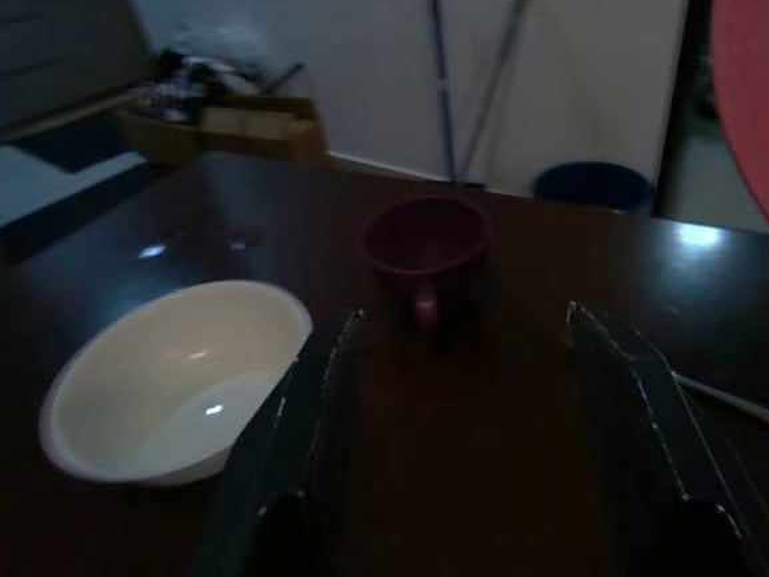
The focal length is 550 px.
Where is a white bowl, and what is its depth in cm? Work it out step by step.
Location: (151, 404)
Endpoints: (100, 480), (233, 281)
Size in the image = √((233 − 100)² + (480 − 281)²) = 239 px
Real size ≈ 15.0 cm
Depth = focal length × real size ÷ size in the image = 550 × 15.0 ÷ 239 = 34.5 cm
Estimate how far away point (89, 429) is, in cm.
31.8
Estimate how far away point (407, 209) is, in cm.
43.5
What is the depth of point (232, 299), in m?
0.392
